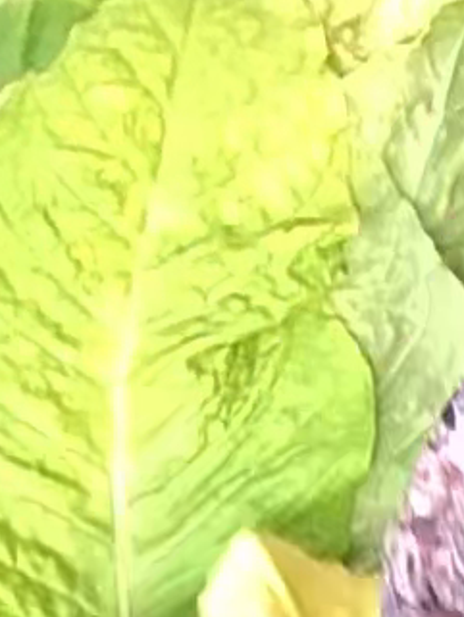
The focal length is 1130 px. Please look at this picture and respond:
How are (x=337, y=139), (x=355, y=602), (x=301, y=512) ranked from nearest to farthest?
(x=355, y=602), (x=301, y=512), (x=337, y=139)

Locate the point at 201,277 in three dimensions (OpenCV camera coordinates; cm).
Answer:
(-1.8, -1.8, 69.3)

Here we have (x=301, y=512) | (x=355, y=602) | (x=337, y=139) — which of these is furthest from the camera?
(x=337, y=139)

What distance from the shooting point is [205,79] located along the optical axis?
69.6cm

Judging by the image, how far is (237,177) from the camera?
706 mm

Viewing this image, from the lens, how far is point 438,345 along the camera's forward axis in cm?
69.0

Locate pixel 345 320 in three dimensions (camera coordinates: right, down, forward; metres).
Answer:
(0.070, 0.007, 0.699)

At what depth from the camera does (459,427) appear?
0.288 meters

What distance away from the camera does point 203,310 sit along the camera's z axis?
2.260 ft

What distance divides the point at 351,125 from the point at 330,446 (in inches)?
8.08

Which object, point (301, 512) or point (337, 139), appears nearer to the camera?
point (301, 512)

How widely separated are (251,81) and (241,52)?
1.8cm

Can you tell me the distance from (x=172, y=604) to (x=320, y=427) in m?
0.134

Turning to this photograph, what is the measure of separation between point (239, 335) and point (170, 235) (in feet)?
0.264

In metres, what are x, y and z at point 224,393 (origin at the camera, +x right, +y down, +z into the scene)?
(-0.004, 0.051, 0.677)

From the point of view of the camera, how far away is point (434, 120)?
2.373 ft

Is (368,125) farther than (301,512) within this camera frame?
Yes

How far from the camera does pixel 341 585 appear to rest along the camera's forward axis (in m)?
0.600

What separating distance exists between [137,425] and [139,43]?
233 mm

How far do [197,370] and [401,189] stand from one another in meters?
0.178

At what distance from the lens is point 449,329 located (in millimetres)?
692

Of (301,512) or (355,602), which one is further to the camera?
(301,512)

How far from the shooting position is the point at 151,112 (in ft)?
2.278
